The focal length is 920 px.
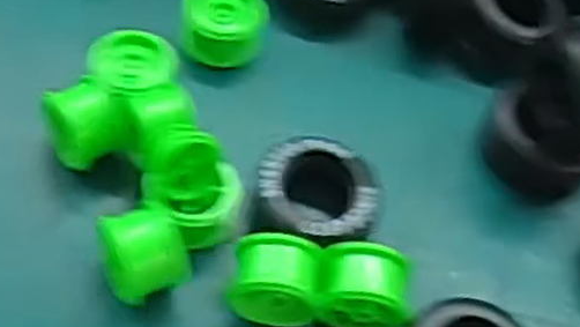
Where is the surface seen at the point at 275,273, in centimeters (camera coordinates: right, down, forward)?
(-0.5, 3.9, 33.4)

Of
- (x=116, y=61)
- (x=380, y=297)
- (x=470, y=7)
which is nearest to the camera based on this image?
(x=380, y=297)

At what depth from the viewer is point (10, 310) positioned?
35.8 cm

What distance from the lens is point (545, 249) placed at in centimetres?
38.7

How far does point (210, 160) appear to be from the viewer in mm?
341

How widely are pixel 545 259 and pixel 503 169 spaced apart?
0.041 m

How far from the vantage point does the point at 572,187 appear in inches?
15.66

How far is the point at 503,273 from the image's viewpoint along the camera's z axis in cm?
37.6

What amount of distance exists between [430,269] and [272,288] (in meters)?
0.075

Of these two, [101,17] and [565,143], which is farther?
[101,17]

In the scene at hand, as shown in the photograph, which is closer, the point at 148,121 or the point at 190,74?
the point at 148,121

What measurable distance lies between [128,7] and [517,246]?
0.679ft

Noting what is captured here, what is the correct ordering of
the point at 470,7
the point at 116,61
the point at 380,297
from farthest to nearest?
1. the point at 470,7
2. the point at 116,61
3. the point at 380,297

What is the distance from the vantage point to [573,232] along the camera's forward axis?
0.394 m

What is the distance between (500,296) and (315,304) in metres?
0.080

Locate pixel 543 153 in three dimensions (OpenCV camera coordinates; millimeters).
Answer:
(103, -5, 388)

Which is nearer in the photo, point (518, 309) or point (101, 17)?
point (518, 309)

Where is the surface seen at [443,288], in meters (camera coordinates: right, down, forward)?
(0.059, 0.049, 0.369)

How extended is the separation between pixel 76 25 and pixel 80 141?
9.9 centimetres

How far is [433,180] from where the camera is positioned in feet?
1.295

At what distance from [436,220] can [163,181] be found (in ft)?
0.385

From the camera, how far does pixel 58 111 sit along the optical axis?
347mm

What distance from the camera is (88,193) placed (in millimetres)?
382
